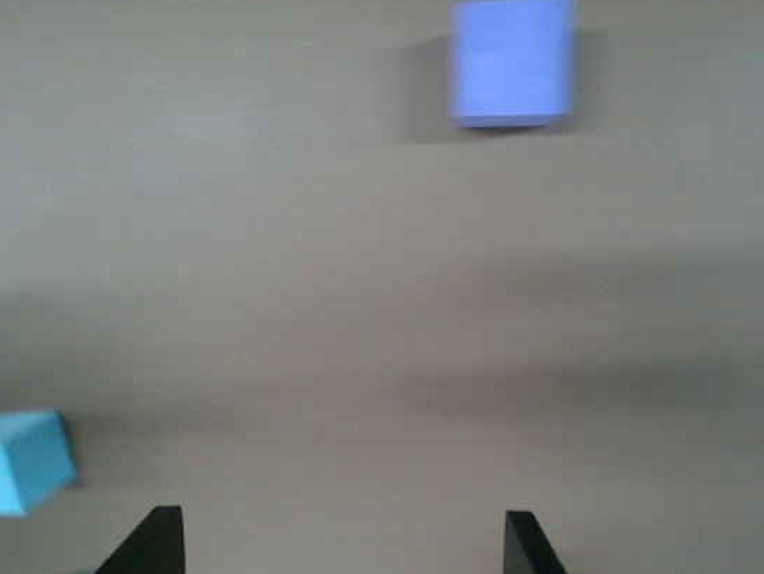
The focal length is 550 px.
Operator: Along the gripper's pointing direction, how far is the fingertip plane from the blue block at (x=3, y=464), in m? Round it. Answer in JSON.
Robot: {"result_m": 0.24}
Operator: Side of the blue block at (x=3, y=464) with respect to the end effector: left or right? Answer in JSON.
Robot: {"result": "left"}
